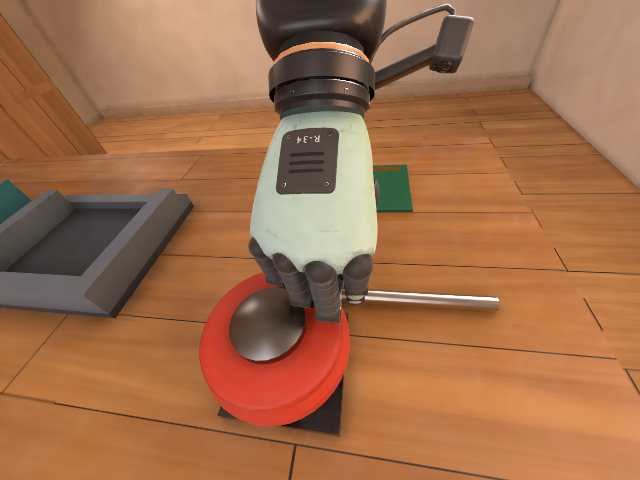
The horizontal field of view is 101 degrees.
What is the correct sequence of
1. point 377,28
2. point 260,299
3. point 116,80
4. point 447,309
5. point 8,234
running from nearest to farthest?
point 377,28 → point 260,299 → point 447,309 → point 8,234 → point 116,80

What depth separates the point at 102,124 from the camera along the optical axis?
122.13 inches

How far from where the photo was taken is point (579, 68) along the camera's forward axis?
181.2 centimetres

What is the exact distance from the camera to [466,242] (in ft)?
1.162

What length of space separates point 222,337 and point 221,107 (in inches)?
128.33

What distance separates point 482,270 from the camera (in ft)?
1.058

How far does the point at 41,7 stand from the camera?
8.298ft

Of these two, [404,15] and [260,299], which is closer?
[260,299]

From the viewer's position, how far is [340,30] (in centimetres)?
14.0

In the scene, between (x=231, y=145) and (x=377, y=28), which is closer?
(x=377, y=28)

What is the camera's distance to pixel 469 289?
1.008ft

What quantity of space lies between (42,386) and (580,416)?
0.521 meters

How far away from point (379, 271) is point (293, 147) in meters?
0.228

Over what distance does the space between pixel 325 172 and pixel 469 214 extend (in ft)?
1.067

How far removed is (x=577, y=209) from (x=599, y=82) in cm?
97.8

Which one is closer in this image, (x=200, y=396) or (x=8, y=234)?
(x=200, y=396)

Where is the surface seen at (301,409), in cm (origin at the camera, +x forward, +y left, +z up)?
(18.4, 1.3, -11.7)

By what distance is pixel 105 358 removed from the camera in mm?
304

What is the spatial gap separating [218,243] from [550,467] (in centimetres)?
42.5

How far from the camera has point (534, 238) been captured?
1.133 feet

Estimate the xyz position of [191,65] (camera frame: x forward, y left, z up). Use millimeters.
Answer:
(2716, 1311, 1780)

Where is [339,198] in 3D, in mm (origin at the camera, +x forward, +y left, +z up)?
(142, -10, 22)

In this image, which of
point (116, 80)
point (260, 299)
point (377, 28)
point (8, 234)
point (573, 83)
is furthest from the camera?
point (116, 80)
